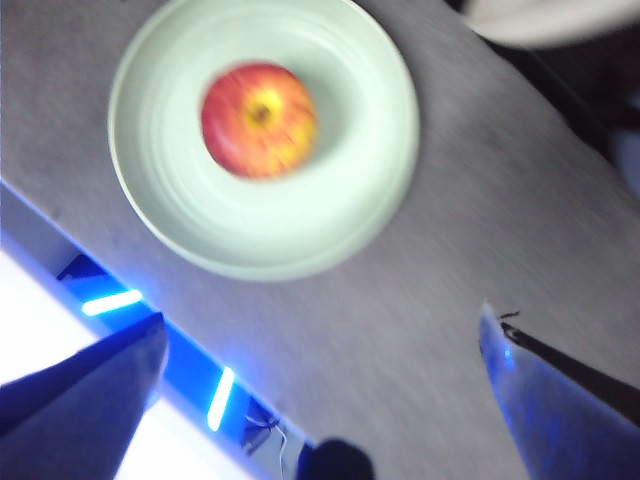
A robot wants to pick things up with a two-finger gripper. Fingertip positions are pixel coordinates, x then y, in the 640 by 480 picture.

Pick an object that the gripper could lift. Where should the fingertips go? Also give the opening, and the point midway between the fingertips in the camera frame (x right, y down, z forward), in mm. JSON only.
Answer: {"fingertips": [[209, 175], [315, 76]], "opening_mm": 90, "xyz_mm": [-41, -69, 280]}

